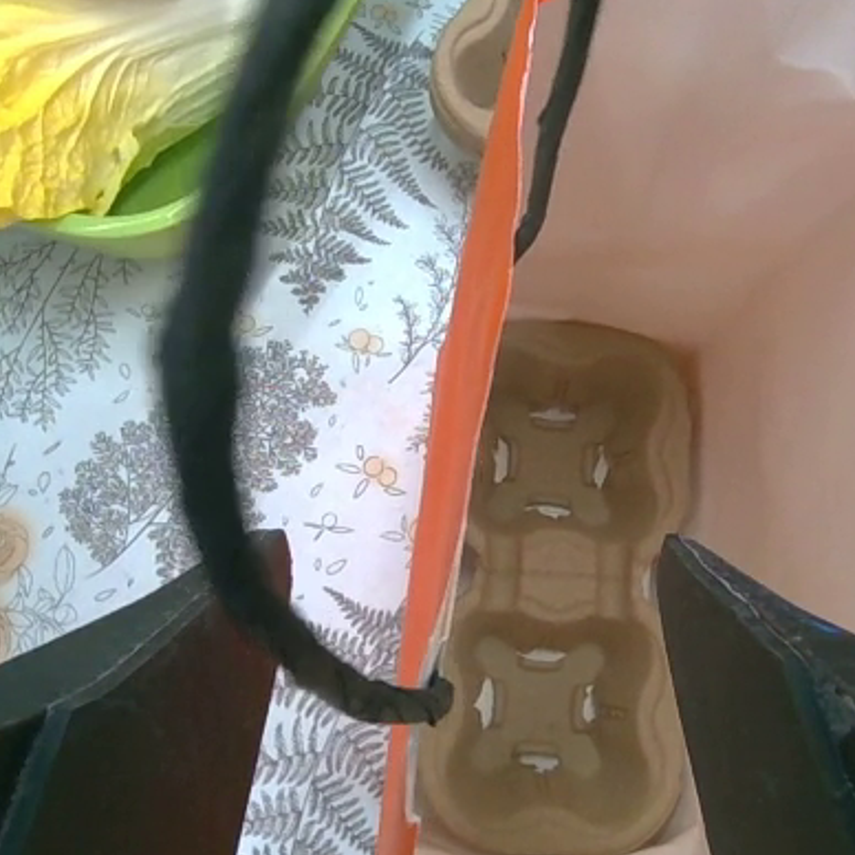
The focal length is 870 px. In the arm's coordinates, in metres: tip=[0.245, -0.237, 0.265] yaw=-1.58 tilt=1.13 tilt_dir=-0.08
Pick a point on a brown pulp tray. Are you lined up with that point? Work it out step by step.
Brown pulp tray: at (554, 761)
Going straight down, the gripper lands at: (398, 627)
Offset right in the image ≈ 0.066 m
Offset up in the image ≈ -0.055 m
Image right, in the arm's axes = (cos(yaw), sin(yaw)) = (cos(-1.58), sin(-1.58)) = (-0.009, -1.000)
Image up, in the arm's axes = (-sin(yaw), cos(yaw)) = (1.000, -0.009)
Move = offset right * image right + offset up * image up = 0.066 * (-0.009, -1.000) + (-0.055) * (1.000, -0.009) = (-0.056, -0.066) m
New position = tip + move = (0.245, -0.237) + (-0.056, -0.066) = (0.189, -0.303) m
Length of the move = sqrt((-0.056)^2 + (-0.066)^2) = 0.087 m
Lined up (within 0.02 m)? 0.087 >= 0.02, so no
